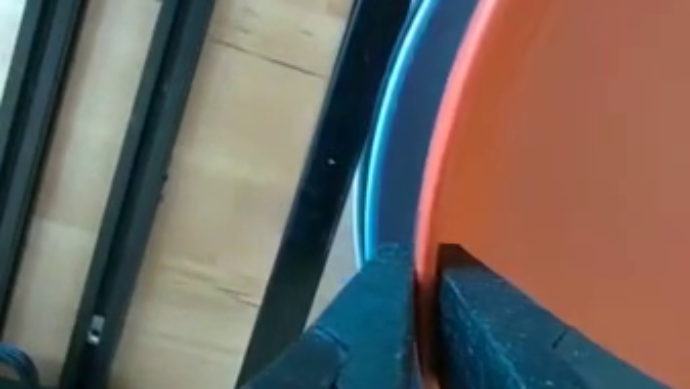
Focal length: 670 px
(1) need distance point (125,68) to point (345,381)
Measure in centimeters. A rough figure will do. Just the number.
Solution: 28
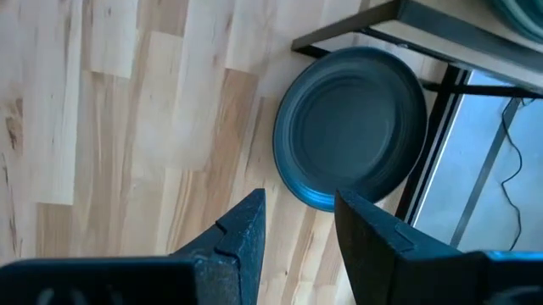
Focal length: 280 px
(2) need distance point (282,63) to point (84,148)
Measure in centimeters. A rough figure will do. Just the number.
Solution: 23
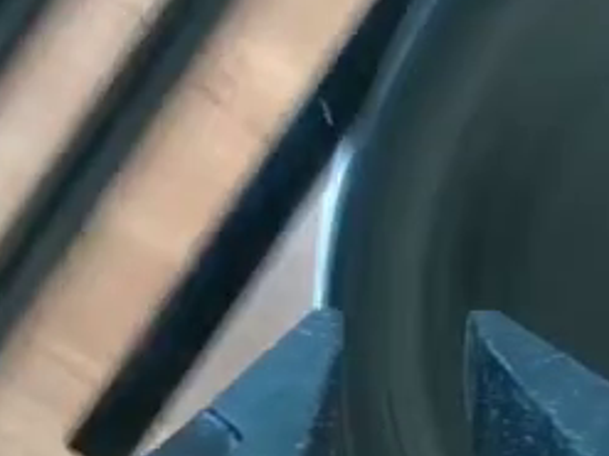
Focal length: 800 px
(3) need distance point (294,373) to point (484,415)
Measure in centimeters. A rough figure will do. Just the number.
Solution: 3
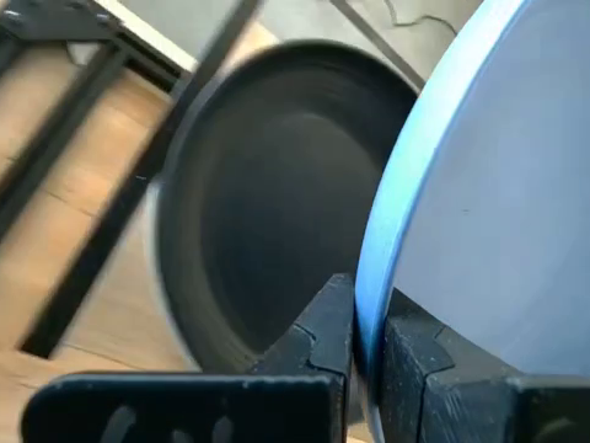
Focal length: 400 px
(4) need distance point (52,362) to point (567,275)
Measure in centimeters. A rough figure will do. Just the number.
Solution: 32
